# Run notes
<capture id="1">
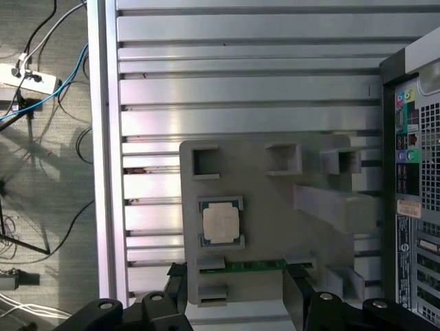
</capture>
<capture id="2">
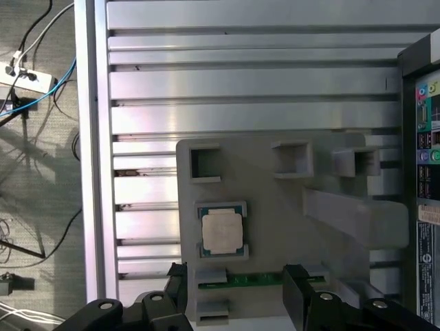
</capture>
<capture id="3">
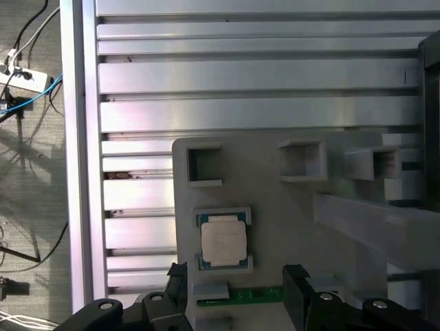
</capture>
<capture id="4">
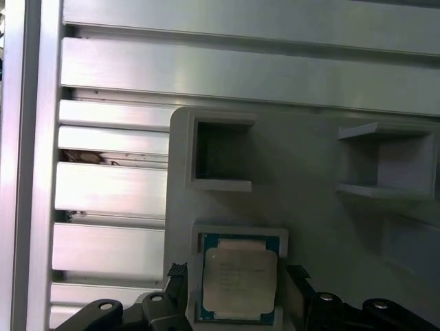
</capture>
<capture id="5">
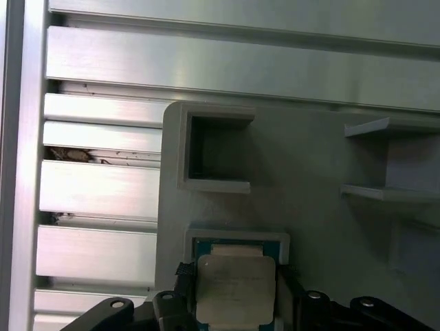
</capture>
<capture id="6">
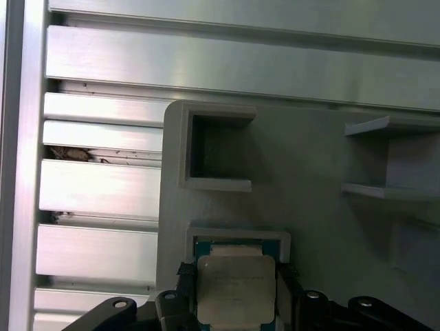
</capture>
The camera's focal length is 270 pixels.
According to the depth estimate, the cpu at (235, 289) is 141 millimetres from the camera.
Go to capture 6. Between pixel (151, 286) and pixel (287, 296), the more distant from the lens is pixel (151, 286).
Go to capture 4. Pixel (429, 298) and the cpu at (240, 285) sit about 131 millimetres from each other.
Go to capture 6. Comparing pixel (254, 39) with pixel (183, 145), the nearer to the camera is pixel (183, 145).
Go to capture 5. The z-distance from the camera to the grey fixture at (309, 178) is 161 millimetres.
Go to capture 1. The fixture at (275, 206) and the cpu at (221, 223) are 72 millimetres apart.
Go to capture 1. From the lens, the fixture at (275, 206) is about 344 millimetres away.
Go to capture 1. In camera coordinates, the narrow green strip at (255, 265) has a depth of 335 millimetres.
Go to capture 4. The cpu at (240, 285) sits 160 millimetres from the camera.
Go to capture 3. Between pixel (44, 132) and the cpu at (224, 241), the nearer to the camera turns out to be the cpu at (224, 241).
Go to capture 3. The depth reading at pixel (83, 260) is 278 millimetres.
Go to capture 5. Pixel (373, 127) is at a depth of 135 millimetres.
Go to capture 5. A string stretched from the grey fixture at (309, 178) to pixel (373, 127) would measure 44 millimetres.
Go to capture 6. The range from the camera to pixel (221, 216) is 160 millimetres.
